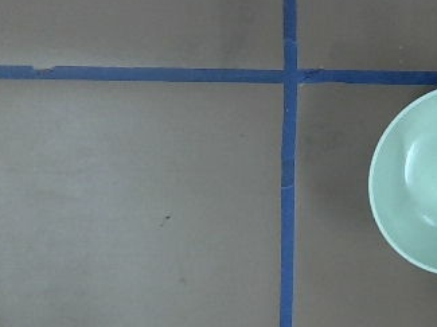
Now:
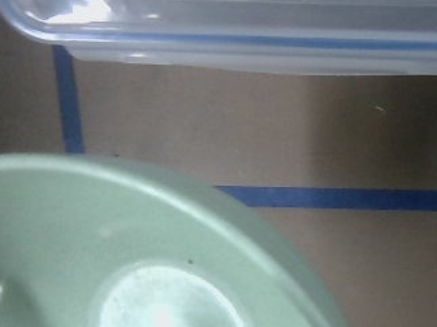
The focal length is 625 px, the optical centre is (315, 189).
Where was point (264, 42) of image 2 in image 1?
out of view
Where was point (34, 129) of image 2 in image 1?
[263, 31]
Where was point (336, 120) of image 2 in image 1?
out of view
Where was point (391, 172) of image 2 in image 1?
out of view
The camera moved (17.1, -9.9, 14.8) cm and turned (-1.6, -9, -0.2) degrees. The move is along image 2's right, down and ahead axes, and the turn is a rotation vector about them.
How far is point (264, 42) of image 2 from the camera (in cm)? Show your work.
In image 1: out of view, so can't triangulate
Depth ≈ 20.3 cm
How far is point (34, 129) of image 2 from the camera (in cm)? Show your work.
In image 1: (263, 31)
Lens distortion: small
Corrected for the turn = (263, 31) rotated by (1.6, 9, 0.2) degrees = (362, 12)
Parallax in x = 362 − 34 = 328 px
Pixels from centre = 362 − 315 = 47 px
Depth = (focal length × move right − pixels from centre × move ahead) / parallax = (625 × 17.1 − 47 × 14.8) / 328 = (10687.5 − 695.6) / 328 = 9991.9 / 328 = 30.5 cm
